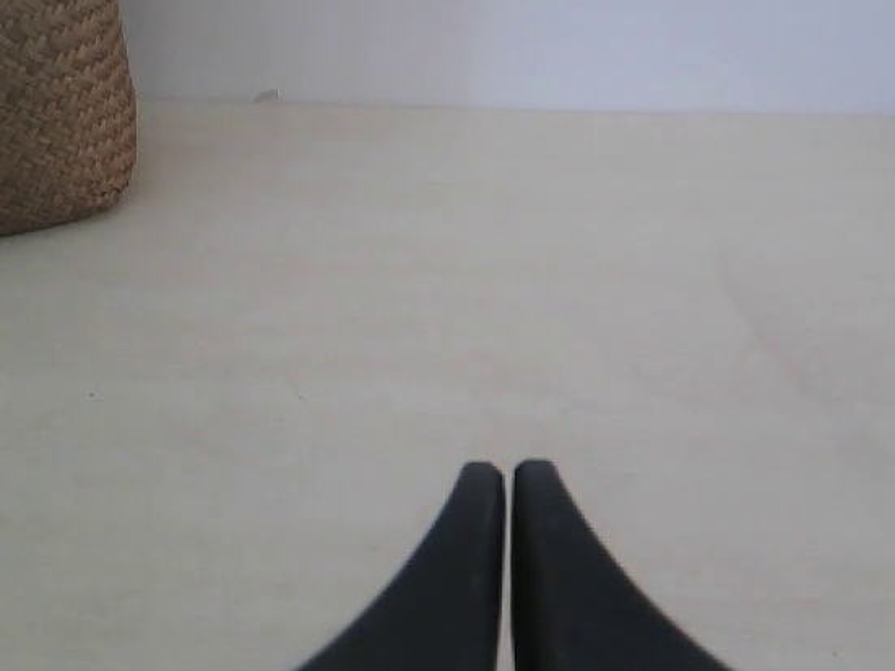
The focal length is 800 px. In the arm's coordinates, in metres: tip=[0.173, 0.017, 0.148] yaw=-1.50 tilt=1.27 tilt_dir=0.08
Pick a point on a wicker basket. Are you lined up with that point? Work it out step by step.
Wicker basket: at (67, 88)
Going straight down, the gripper lands: below the picture
Error right in the picture: about -0.241 m
Error up in the picture: about 0.343 m
Picture right, in the arm's axes = (cos(yaw), sin(yaw)) = (cos(-1.50), sin(-1.50)) = (0.071, -0.997)
Picture up, in the arm's axes = (-sin(yaw), cos(yaw)) = (0.997, 0.071)
Move = error right * picture right + error up * picture up = -0.241 * (0.071, -0.997) + 0.343 * (0.997, 0.071) = (0.325, 0.265) m
Target = tip + move = (0.173, 0.017) + (0.325, 0.265) = (0.498, 0.282) m
Distance to move = sqrt(0.325^2 + 0.265^2) = 0.419 m
Lined up (within 0.02 m)? 0.419 >= 0.02, so no
